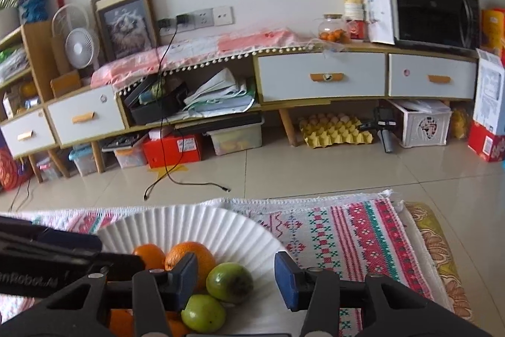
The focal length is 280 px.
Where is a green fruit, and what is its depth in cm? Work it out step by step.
Position in the image: (228, 282)
Edge pixels: (211, 270), (248, 295)
Span in the image = sqrt((248 - 211)**2 + (295 - 270)**2) = 45 px
True span ~ 2.8 cm
Depth = focal length * true span / span in the image = 280 * 2.8 / 45 = 17.4 cm
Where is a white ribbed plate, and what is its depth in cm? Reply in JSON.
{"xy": [233, 237], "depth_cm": 21.8}
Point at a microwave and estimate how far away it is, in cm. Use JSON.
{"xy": [409, 12], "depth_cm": 67.5}
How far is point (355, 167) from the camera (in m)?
0.922
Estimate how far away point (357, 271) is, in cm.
20.1
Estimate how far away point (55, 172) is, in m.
1.234
